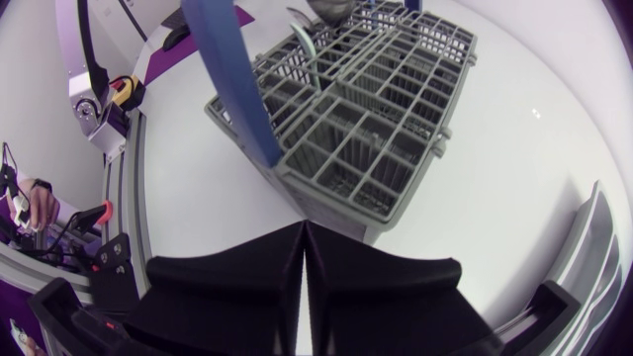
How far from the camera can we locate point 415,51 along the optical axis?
5.68 inches

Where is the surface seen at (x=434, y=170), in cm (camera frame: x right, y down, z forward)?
(13.9, 0.4, 21.8)

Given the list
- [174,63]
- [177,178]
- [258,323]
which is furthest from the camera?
[174,63]

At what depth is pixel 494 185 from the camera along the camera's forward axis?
0.630 feet

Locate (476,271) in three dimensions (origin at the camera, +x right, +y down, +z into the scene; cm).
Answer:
(16.7, 10.4, 15.7)

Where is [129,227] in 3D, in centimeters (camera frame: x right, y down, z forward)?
(-22.7, 7.8, 21.2)

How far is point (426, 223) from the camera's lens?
0.194 meters

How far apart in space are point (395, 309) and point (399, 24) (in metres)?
0.213

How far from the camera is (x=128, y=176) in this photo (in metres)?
0.256

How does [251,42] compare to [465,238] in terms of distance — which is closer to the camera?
[465,238]

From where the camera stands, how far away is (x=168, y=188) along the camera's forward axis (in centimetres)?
27.6

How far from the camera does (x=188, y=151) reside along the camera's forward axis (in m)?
0.300

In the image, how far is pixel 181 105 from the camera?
364mm

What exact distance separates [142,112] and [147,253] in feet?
1.099

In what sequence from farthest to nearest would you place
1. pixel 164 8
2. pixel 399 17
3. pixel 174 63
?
pixel 164 8 > pixel 174 63 > pixel 399 17

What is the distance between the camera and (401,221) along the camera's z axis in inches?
7.92

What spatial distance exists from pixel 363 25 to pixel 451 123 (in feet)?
0.544

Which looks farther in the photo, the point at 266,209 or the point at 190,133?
the point at 190,133

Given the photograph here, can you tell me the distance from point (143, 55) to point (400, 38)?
90.3 cm

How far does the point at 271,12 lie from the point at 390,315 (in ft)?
2.142

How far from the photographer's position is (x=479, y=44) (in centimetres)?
31.1

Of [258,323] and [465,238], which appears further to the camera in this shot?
[465,238]

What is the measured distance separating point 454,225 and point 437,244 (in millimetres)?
27
